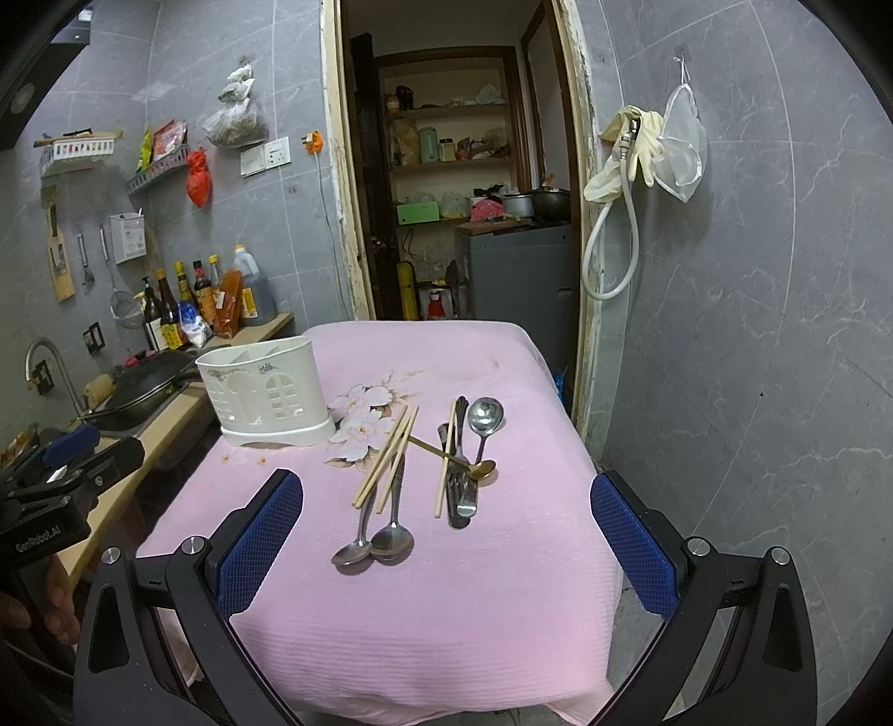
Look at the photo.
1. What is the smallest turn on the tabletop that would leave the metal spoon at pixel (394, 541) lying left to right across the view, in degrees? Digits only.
81
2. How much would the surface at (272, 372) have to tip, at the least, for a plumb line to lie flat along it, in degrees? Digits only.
5
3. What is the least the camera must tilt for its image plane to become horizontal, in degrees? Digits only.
63
